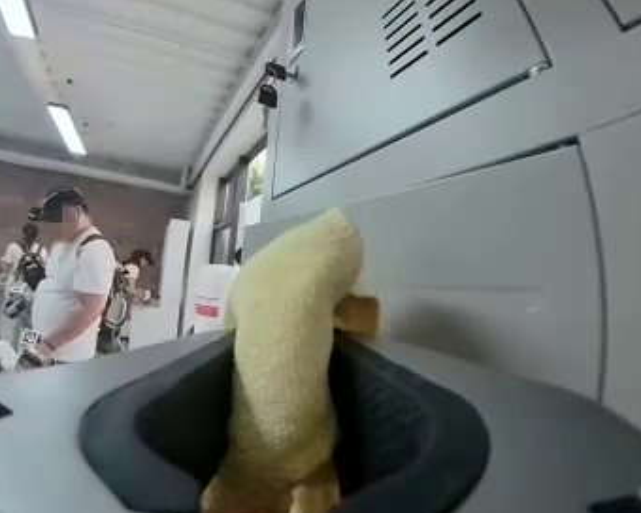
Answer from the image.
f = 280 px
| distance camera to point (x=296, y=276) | 9.7 centimeters. |
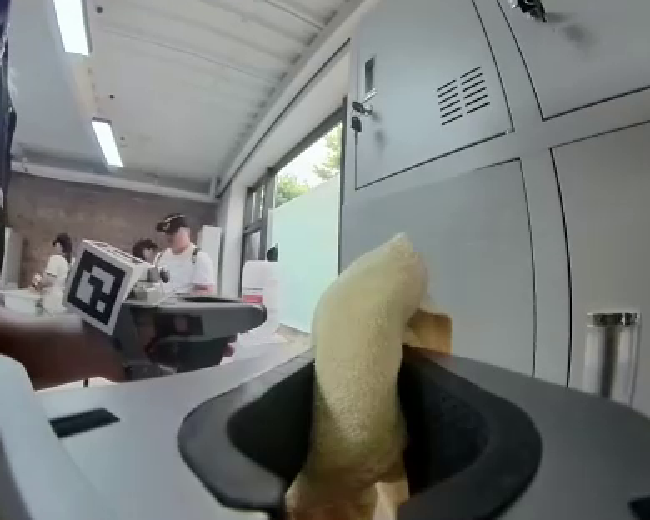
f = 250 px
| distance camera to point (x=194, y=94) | 209.6 centimeters. |
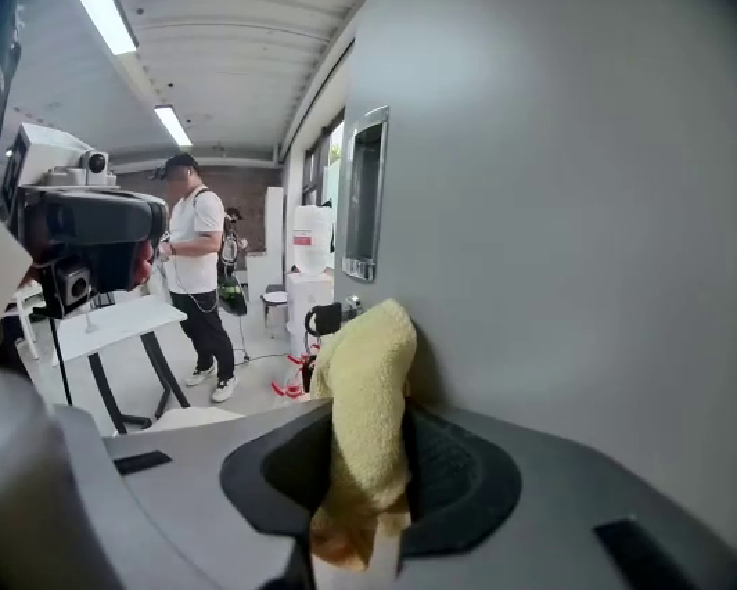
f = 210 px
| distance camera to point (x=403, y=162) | 9.9 centimeters. |
